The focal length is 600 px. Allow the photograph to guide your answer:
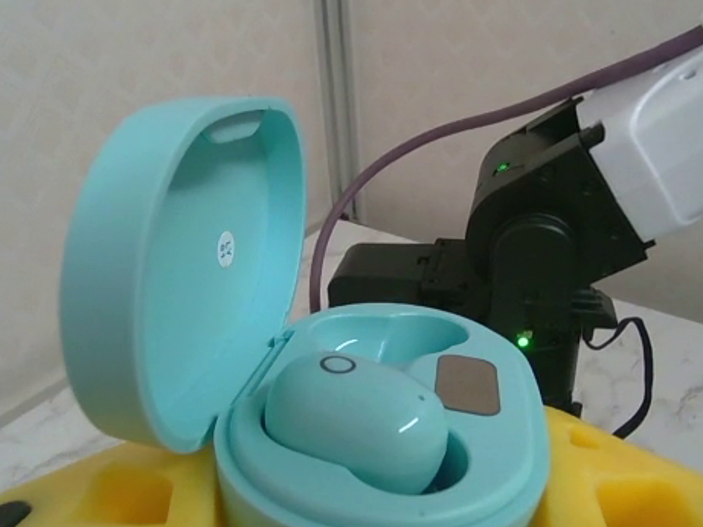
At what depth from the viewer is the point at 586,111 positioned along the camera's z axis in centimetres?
23.8

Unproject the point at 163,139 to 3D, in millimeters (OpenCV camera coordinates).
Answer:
(-19, -13, 62)

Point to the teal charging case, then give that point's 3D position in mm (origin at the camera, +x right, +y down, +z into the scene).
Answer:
[381, 507], at (3, 25, 60)

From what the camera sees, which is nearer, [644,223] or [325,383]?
[325,383]

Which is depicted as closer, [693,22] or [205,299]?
[205,299]

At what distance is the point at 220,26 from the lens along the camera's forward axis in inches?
26.52

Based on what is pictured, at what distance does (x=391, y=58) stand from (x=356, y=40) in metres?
0.060

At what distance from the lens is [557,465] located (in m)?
0.070

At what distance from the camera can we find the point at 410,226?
89.7cm

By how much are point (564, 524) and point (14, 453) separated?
58.3 cm

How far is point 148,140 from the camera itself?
62 millimetres

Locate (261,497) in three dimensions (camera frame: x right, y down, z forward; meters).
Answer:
(-0.010, 0.025, 0.064)

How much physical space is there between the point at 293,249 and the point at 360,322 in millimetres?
19

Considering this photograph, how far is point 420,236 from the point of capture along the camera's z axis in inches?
35.26

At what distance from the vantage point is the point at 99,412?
6.4 centimetres

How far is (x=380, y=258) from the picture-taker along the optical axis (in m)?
0.304

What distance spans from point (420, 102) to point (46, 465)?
0.595m

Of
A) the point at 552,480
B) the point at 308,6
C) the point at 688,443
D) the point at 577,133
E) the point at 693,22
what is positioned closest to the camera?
the point at 552,480
